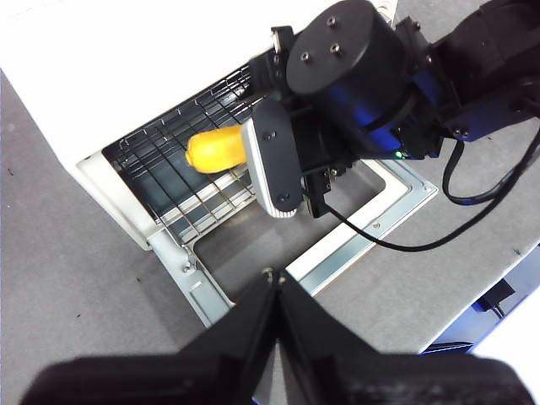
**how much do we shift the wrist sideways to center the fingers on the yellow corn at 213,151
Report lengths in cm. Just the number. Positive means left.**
+5.8

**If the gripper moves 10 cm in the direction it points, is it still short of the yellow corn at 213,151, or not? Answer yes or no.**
Yes

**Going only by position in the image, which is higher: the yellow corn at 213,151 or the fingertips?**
The yellow corn at 213,151

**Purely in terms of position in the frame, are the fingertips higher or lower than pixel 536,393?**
Higher

